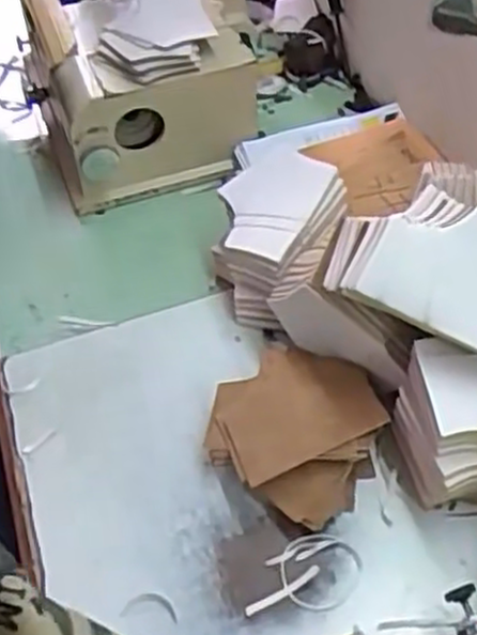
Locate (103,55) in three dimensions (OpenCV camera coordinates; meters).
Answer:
(-0.152, -0.295, 0.901)

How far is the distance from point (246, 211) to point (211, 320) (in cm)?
11.7

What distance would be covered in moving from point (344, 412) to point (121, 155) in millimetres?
411

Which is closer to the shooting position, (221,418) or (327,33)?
(221,418)

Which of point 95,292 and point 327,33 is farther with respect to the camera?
point 327,33

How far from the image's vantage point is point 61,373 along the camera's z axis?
79.8 centimetres

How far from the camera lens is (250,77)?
0.909 meters

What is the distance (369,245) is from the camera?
0.640 m

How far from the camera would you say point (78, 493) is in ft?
2.370

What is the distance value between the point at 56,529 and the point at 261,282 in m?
0.288

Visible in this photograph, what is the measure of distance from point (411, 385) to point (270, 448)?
0.128m

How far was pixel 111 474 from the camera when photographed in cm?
73.3

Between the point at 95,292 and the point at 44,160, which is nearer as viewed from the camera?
the point at 95,292

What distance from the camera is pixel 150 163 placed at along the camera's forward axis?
3.093ft

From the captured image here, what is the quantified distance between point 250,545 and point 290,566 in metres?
0.037

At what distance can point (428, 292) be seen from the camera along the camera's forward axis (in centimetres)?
62.0

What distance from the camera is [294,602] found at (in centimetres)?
65.2

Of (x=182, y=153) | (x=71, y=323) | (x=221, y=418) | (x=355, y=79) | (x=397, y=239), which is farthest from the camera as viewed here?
(x=355, y=79)

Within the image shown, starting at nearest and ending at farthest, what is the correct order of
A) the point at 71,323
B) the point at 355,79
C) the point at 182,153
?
the point at 71,323, the point at 182,153, the point at 355,79

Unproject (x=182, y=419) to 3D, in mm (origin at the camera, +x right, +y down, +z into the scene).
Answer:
(-52, 93, 760)

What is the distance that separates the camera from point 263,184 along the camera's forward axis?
0.809 meters

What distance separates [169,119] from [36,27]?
234mm

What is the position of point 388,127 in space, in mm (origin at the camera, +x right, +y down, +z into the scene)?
(179, -225, 957)
